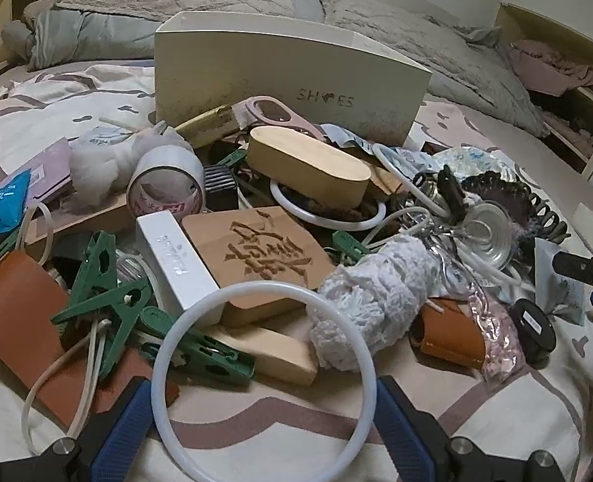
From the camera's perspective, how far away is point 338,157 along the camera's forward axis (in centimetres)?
21.4

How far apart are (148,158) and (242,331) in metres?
0.106

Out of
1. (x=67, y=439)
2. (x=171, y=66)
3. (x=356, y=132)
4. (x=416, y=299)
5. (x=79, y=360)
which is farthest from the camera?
(x=356, y=132)

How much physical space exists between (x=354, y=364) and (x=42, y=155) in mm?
256

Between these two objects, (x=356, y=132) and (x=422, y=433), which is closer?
(x=422, y=433)

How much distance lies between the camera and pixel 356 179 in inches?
7.66

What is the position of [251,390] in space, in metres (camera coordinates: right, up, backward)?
(-0.018, -0.063, -0.123)

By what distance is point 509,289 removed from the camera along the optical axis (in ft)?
0.745

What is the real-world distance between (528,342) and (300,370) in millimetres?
166

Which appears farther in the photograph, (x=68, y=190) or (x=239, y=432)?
(x=68, y=190)

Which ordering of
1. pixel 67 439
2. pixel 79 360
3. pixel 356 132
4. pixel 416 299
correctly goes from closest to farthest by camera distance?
1. pixel 67 439
2. pixel 79 360
3. pixel 416 299
4. pixel 356 132

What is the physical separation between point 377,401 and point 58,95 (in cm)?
55.2

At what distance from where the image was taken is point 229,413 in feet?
0.371

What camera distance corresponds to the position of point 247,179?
0.781 feet

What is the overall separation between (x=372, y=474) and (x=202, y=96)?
34.0cm

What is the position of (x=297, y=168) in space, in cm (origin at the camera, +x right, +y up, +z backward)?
(0.1, 4.6, -20.1)

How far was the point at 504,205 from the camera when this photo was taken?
0.250m

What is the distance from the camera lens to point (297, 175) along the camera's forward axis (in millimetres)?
204

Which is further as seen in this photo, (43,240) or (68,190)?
(68,190)

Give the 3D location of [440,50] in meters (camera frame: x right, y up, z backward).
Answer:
(0.511, 0.683, -0.891)

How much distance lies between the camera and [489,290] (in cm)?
19.8

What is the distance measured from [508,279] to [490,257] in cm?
2.6

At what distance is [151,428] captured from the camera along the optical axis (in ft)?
0.318
